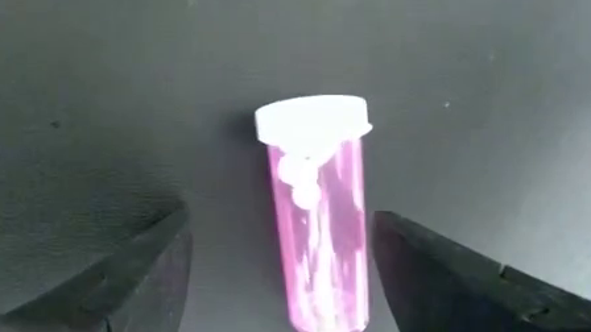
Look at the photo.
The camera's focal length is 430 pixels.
vertical offset of the white cap from the tool axis in the gripper frame? [inches] 1.1 inches up in the wrist view.
what depth is the white cap at
[inches] 4.1 inches, roughly.
what's the side-to-side gap from the fingers to the white cap
[inches] That's 0.3 inches right.
